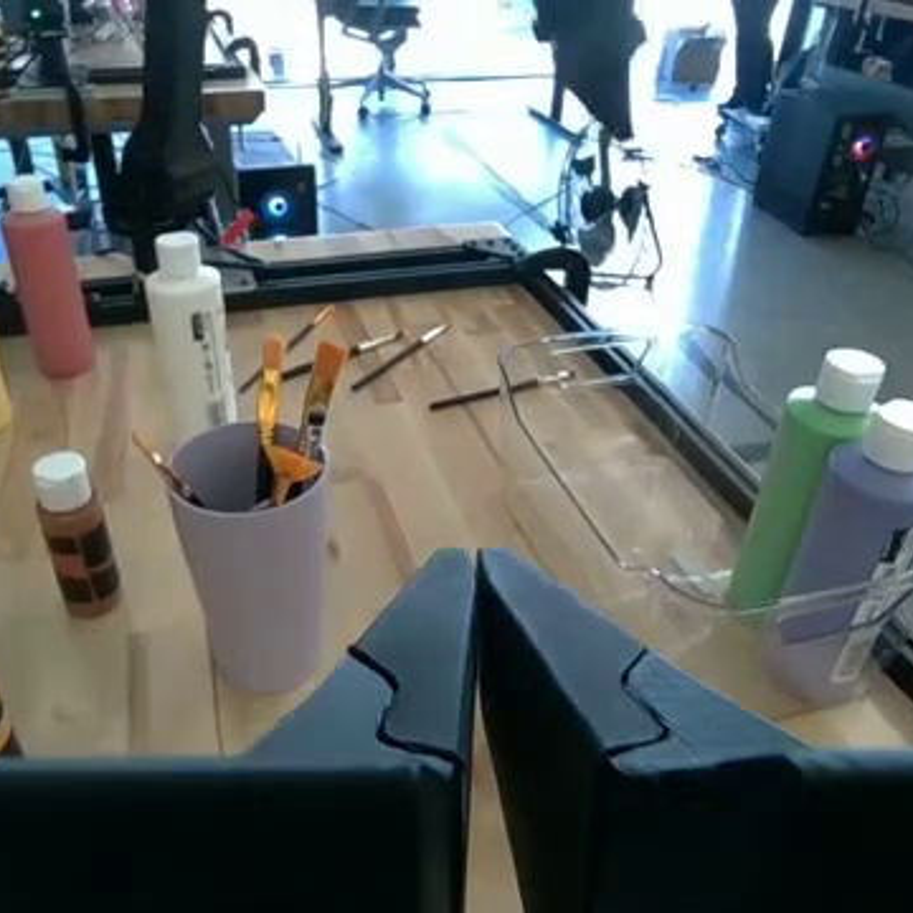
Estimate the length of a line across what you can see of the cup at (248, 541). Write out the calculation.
Actual size: about 14.4 cm
Edge pixels: (248, 422), (248, 691)
Size in pixels = 691 - 422 = 269 px
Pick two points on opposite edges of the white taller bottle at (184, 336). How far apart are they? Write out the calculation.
Actual size: about 4.5 cm
Edge pixels: (156, 341), (224, 329)
Size in pixels = sqrt((224 - 156)^2 + (341 - 329)^2) = 69 px
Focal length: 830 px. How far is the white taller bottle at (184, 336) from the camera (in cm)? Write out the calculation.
Depth = focal length * actual size / size in pixels = 830 * 4.5 / 69 = 54.1 cm
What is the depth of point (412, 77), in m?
4.536
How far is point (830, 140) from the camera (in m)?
3.011
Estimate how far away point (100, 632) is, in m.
0.468
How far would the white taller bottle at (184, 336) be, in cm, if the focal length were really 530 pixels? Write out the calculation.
Depth = focal length * actual size / size in pixels = 530 * 4.5 / 69 = 34.6 cm
